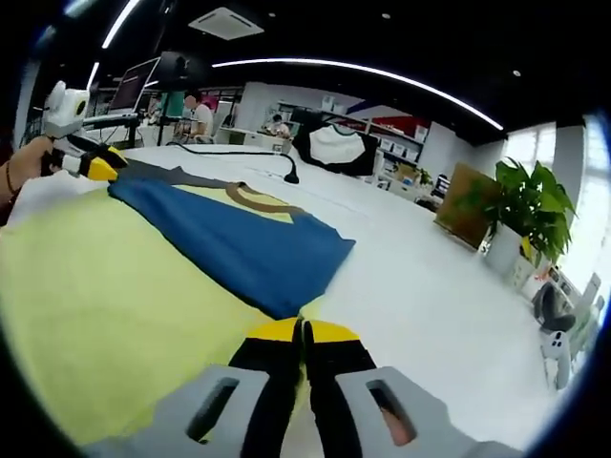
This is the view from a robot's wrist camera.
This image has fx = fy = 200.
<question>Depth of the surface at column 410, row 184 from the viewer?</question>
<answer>98.1 in.</answer>
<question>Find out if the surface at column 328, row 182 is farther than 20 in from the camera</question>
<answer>Yes.</answer>
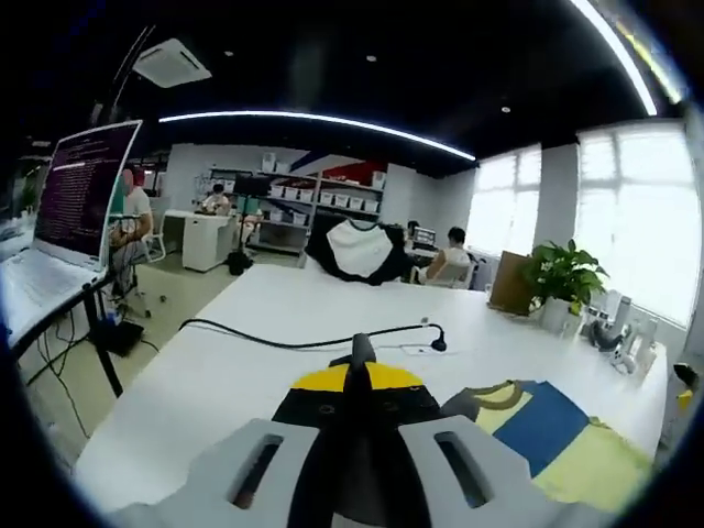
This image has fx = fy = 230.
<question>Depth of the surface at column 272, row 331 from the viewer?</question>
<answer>16.7 in.</answer>
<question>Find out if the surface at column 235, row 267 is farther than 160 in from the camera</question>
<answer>No.</answer>
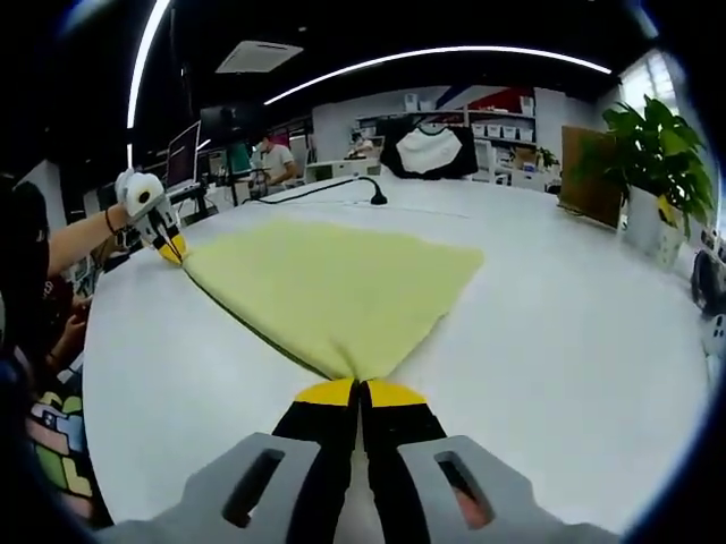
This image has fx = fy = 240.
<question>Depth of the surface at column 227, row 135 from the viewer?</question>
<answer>62.3 in.</answer>
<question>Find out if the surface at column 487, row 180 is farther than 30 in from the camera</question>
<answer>Yes.</answer>
